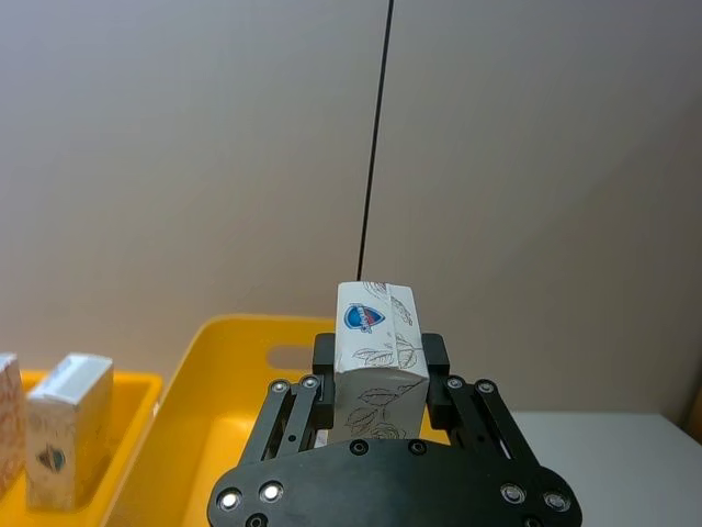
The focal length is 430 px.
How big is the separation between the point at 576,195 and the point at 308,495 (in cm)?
44.6

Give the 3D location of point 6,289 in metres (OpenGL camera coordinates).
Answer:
(-0.342, -0.025, -0.421)

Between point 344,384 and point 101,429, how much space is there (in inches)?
11.71

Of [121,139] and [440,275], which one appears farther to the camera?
[440,275]

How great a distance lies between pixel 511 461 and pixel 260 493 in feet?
0.22

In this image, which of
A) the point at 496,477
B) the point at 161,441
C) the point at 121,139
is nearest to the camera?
the point at 496,477

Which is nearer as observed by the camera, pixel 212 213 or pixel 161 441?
pixel 161 441

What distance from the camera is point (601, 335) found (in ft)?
1.67

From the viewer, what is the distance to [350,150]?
420 mm

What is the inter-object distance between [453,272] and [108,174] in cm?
35.7

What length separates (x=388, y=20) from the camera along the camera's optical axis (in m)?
0.39

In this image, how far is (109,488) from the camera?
27.0cm

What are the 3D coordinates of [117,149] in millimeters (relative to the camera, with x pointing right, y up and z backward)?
(-217, 105, -394)

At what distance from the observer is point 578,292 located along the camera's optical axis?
1.604ft

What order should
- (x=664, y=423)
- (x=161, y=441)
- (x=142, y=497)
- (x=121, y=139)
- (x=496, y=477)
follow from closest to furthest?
(x=496, y=477) < (x=142, y=497) < (x=161, y=441) < (x=121, y=139) < (x=664, y=423)

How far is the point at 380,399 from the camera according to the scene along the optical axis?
6.12 inches

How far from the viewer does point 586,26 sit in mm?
407

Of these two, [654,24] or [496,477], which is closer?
[496,477]

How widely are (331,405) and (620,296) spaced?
0.47 metres

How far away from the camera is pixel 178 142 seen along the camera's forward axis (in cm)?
39.9

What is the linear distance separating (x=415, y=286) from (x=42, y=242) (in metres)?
0.37

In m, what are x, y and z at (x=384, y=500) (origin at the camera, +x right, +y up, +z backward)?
(0.008, -0.059, -0.107)

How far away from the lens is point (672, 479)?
0.45 meters
